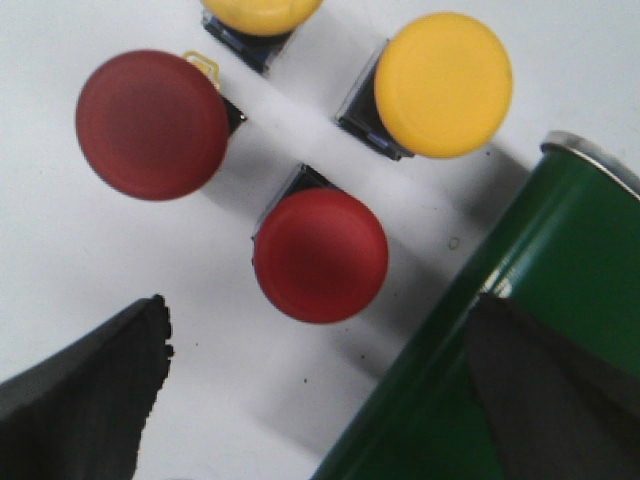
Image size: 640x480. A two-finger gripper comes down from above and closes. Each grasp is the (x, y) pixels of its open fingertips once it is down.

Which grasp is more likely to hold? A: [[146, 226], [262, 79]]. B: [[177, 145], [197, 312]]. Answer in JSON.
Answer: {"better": "A", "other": "finger_hits_object"}

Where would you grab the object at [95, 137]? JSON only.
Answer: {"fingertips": [[165, 225], [180, 29]]}

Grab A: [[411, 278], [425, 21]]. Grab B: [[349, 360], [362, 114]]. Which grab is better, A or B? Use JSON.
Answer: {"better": "B", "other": "slips"}

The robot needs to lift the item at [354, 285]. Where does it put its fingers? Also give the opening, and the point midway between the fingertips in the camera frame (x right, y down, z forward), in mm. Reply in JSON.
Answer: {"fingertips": [[231, 279], [394, 201]], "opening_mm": 62, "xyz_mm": [-2, 8, 168]}

